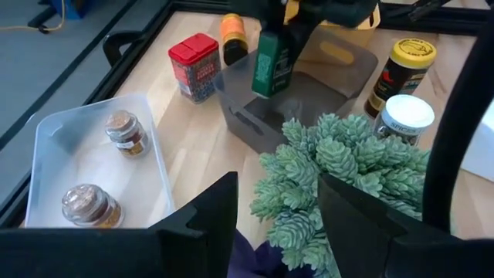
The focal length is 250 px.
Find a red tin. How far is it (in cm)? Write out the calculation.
Pixel: (195, 66)
Opposite edges: (188, 38), (210, 94)
Size in pixels = √((210 − 188)² + (94 − 38)²) = 60 px
True size ≈ 9.0 cm
Distance = focal length × true size ÷ size in pixels = 250 × 9.0 ÷ 60 = 37.5 cm
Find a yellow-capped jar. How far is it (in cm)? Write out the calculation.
Pixel: (401, 73)
Opposite edges: (382, 71), (416, 87)
Size in pixels = √((416 − 382)² + (87 − 71)²) = 38 px
True size ≈ 4.8 cm
Distance = focal length × true size ÷ size in pixels = 250 × 4.8 ÷ 38 = 31.6 cm
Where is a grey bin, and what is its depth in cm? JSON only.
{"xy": [309, 97], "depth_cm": 40.7}
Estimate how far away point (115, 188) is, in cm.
31.8
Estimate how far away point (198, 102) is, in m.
0.404
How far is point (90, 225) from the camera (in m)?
0.256
